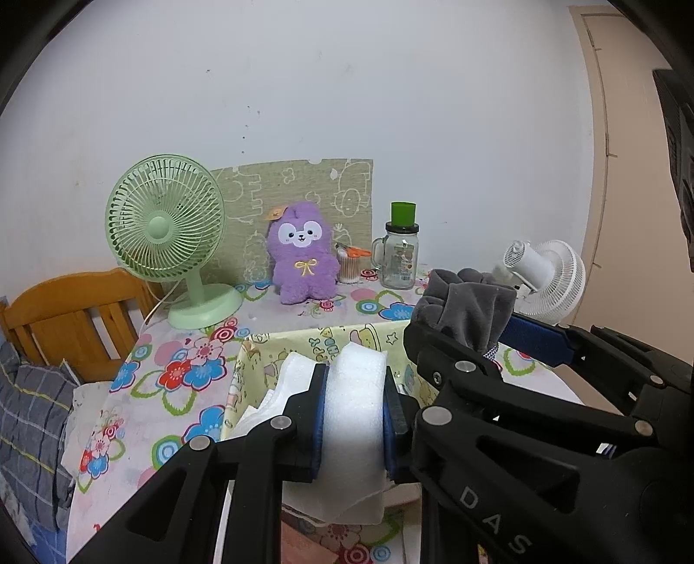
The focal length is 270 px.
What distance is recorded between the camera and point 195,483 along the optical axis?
0.045 metres

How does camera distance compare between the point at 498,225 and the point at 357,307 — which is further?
the point at 498,225

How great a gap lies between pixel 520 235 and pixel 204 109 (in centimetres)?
101.3

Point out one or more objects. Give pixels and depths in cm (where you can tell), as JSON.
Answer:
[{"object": "pouch", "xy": [470, 310], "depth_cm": 11.2}, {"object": "yellow fabric basket", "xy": [348, 340]}]

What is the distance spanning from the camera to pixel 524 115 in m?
0.572

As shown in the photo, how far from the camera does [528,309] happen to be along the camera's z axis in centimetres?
68.9

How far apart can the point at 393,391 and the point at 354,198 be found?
584mm

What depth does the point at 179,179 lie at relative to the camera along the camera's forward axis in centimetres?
30.7

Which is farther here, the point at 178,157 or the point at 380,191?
the point at 380,191

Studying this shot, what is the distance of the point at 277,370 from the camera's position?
11.29 inches

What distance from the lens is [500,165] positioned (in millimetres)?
645

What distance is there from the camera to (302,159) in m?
0.530

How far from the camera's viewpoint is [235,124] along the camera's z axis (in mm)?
449

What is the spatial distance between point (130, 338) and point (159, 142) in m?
0.518

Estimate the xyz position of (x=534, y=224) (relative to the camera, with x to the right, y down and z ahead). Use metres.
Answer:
(0.677, -0.287, 0.779)

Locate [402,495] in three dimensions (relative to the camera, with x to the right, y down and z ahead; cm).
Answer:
(3.7, 13.3, 14.7)

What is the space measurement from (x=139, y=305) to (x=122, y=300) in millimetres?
83

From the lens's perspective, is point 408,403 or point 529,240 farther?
point 529,240
